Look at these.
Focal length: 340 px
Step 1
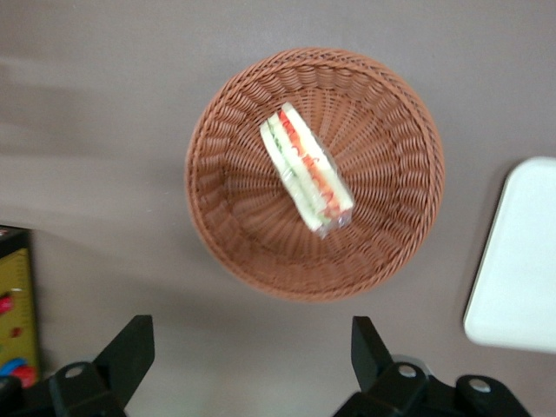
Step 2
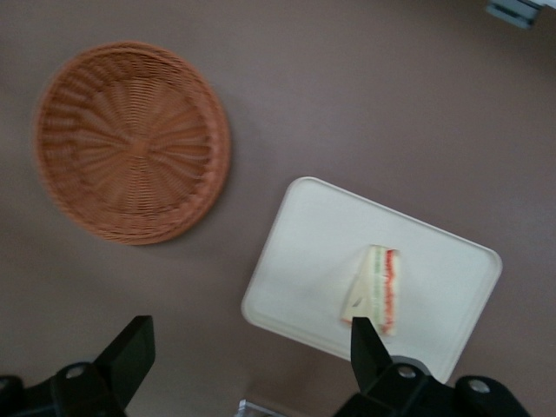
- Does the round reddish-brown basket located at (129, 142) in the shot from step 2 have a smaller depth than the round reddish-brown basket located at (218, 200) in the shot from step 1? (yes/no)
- no
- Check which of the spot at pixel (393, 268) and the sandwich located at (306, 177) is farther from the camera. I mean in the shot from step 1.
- the spot at pixel (393, 268)
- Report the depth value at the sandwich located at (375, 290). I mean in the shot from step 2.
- roughly 56.4 cm
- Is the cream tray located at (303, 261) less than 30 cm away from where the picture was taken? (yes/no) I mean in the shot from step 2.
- no
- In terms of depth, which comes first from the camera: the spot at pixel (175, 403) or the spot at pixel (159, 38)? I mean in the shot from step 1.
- the spot at pixel (159, 38)
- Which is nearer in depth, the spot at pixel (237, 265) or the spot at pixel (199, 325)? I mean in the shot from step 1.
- the spot at pixel (237, 265)
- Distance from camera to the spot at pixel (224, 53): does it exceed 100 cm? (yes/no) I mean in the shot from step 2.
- no
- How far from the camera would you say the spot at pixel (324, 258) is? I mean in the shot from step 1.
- roughly 45.3 cm
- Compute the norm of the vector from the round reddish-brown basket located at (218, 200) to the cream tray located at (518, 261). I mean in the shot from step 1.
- roughly 40.9 cm
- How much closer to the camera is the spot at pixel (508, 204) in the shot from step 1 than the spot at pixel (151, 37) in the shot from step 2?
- 9.7 cm
